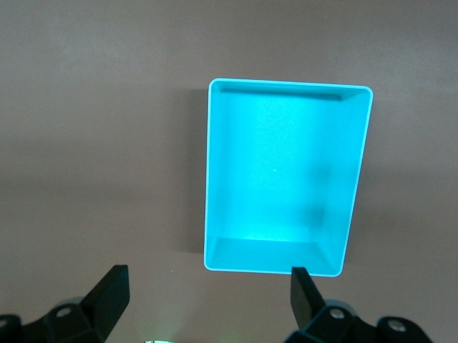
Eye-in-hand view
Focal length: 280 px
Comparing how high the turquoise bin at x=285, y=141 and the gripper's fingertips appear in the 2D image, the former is higher.
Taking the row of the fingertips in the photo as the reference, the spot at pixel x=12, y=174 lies above it.
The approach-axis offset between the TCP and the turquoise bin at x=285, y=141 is 37.0 cm.
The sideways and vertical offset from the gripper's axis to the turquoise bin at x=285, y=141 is 11.7 cm to the right and 7.7 cm up.
